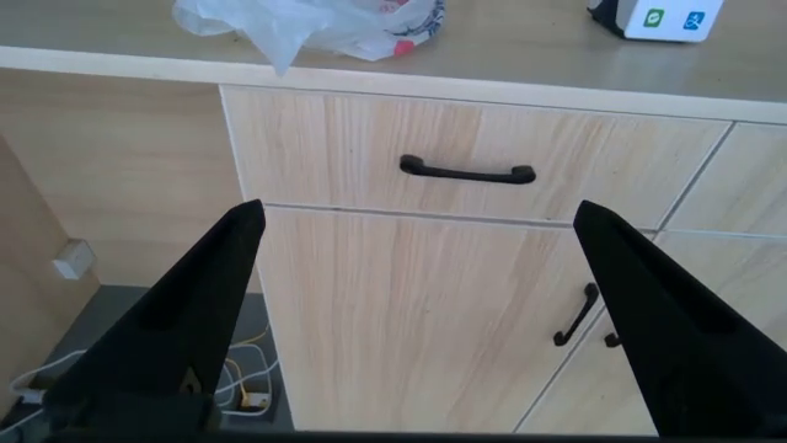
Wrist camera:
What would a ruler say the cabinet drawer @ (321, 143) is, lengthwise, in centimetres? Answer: It's about 37.5 cm long.
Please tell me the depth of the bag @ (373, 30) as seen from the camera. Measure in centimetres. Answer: Close to 29.2 cm.
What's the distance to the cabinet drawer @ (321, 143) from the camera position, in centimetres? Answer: About 32.0 cm from the camera.
